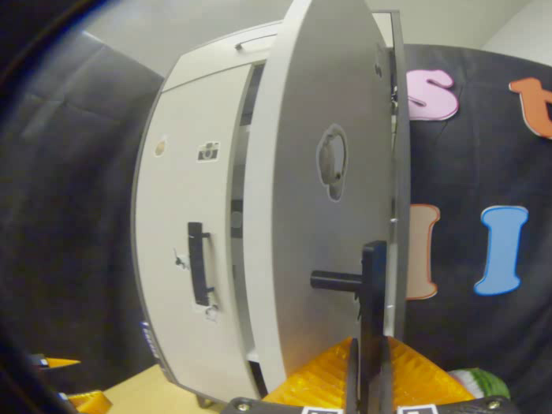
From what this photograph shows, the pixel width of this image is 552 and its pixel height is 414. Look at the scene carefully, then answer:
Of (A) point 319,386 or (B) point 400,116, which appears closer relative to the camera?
(A) point 319,386

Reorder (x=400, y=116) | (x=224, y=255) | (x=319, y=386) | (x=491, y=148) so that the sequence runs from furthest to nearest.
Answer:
1. (x=491, y=148)
2. (x=224, y=255)
3. (x=400, y=116)
4. (x=319, y=386)

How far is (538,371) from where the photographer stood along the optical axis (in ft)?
1.15

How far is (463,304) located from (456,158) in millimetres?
509

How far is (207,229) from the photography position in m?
0.41

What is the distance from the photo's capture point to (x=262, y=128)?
13.1 centimetres

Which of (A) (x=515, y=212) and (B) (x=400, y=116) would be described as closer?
(B) (x=400, y=116)

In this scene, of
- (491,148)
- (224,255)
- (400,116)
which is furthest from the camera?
(491,148)

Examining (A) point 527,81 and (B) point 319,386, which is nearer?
(B) point 319,386

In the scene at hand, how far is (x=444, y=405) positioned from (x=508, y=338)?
878 mm

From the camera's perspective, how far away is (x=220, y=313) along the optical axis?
396mm

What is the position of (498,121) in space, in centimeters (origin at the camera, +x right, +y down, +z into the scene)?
(60.9, -32.5, 48.7)

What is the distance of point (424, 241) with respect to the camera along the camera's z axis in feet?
1.97

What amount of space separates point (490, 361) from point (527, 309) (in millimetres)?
271

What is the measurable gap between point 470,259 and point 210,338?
27.57 inches

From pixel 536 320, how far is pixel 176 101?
1.23 m

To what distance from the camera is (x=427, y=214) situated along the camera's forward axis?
599 mm

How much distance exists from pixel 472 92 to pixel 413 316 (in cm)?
84.2

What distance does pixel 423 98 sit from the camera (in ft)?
2.04

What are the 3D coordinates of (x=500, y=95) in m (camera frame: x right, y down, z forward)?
(0.629, -0.440, 0.479)

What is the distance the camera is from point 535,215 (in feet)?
1.40

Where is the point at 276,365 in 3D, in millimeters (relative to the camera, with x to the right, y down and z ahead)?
(-8, 97, 115)

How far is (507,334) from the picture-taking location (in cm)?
44.7
